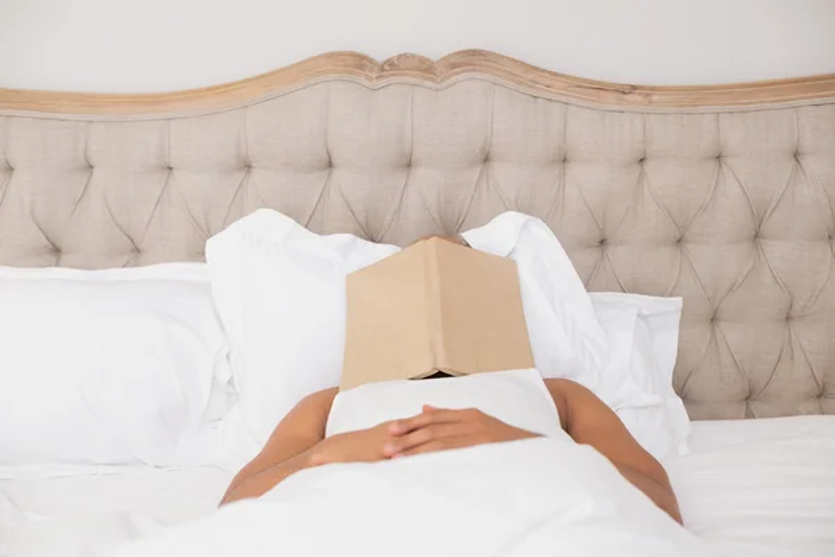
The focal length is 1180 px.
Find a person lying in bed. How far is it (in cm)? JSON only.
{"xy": [446, 435], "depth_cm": 143.0}
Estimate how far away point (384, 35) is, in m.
2.033
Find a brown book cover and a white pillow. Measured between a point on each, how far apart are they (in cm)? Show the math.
Brown book cover: pixel (434, 315), depth ≈ 165.6 cm
White pillow: pixel (281, 315), depth ≈ 178.6 cm
Gap in the image plane ≈ 23.0 cm
Depth gap = 178.6 - 165.6 = 13.0 cm
Total distance = √(gap in the image plane² + depth gap²) = √(23.0² + 13.0²) = 26.4 cm
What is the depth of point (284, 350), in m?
1.770
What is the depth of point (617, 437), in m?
1.559
